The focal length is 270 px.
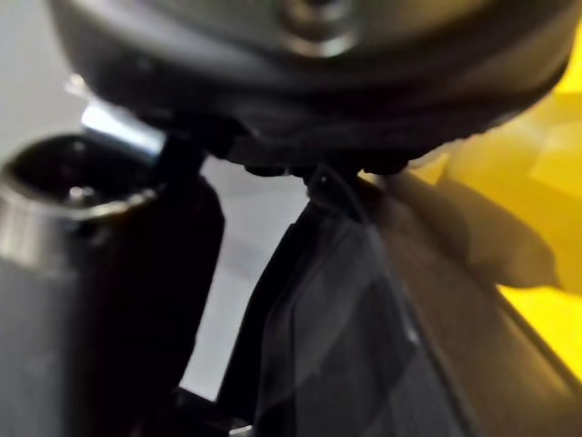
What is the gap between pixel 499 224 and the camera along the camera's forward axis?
0.372ft

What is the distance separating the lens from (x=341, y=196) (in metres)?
0.064

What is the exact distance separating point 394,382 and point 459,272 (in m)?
0.058

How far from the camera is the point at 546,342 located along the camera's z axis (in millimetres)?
72

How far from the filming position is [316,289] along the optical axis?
0.206 ft

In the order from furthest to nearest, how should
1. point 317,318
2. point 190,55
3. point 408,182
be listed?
1. point 408,182
2. point 317,318
3. point 190,55

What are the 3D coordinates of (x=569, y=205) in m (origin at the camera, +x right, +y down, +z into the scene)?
(0.110, -0.008, 0.109)

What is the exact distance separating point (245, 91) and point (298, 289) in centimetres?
4.5

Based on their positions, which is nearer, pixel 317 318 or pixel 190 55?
pixel 190 55

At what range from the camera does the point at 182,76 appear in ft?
0.134

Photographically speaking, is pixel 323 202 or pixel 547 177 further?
pixel 547 177

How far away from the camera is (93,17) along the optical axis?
0.040 metres

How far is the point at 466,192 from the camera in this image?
0.401ft

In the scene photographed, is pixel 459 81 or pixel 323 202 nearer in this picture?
pixel 459 81

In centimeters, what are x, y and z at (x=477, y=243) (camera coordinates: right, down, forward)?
(7.5, 0.8, 11.3)

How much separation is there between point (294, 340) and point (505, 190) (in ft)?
0.372

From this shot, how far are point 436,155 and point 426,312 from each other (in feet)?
0.327

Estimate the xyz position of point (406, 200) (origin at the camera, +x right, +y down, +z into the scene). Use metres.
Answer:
(0.045, -0.010, 0.112)

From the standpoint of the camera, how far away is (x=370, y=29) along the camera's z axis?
3.7 cm

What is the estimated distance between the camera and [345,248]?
0.197 feet

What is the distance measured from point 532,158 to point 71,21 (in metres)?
0.155

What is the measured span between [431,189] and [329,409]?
106 mm

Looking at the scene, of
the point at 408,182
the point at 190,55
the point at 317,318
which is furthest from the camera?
the point at 408,182
